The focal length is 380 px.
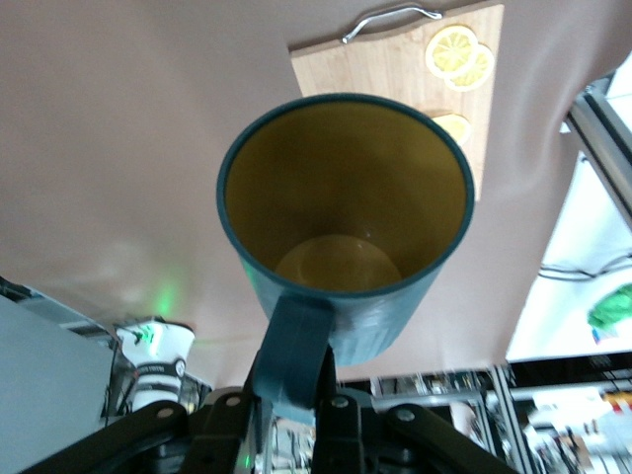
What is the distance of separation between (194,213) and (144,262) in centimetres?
21.8

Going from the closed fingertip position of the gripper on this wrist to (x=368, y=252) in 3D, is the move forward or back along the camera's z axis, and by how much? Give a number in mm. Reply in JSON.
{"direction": "forward", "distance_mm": 45}

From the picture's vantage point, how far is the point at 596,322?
1090mm

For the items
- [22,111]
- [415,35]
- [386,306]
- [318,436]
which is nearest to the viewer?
[318,436]

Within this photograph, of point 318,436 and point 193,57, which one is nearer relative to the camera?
point 318,436

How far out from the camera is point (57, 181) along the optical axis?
0.624m

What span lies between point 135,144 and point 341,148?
0.507m

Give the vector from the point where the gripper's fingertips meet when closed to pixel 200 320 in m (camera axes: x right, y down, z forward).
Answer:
(-0.323, 0.161, 0.913)

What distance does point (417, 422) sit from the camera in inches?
4.18

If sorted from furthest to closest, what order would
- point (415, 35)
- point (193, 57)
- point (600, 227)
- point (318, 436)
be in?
1. point (600, 227)
2. point (193, 57)
3. point (415, 35)
4. point (318, 436)

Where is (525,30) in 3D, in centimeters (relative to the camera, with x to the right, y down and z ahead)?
(23.9, -24.4, 43.8)

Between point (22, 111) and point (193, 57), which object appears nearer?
point (193, 57)

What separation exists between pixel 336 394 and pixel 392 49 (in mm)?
428

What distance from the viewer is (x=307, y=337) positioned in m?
0.112

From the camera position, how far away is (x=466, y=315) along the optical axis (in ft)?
3.560

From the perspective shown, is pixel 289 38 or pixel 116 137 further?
pixel 116 137

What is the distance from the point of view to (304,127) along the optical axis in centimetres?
14.9

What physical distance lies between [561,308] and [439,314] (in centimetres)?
34.2

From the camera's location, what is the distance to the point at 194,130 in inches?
21.63

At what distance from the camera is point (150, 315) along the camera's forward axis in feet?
3.431

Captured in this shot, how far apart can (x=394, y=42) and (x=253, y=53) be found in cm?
16.7

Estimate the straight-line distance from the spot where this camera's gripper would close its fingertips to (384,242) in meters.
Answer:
0.085

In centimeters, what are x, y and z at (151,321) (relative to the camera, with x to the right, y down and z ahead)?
(-46.5, 22.3, 105.7)

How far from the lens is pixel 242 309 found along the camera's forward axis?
3.357 ft

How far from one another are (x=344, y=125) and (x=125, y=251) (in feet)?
2.503

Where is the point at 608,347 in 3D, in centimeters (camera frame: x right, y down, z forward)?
(100.1, 36.6, 131.1)

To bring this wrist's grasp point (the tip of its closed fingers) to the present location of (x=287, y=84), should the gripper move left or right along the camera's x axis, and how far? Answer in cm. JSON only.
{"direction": "left", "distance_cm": 3.0}
